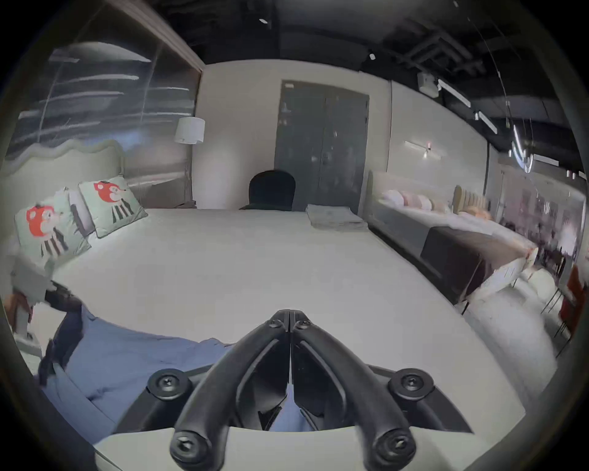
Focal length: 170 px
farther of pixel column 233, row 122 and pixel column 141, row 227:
pixel column 233, row 122
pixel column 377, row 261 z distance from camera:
578 mm
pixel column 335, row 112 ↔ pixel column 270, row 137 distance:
1084 mm
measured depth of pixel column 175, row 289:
352 mm
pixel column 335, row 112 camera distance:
2206 mm
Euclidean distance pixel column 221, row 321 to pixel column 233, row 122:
2746 mm
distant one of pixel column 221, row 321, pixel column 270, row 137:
pixel column 270, row 137
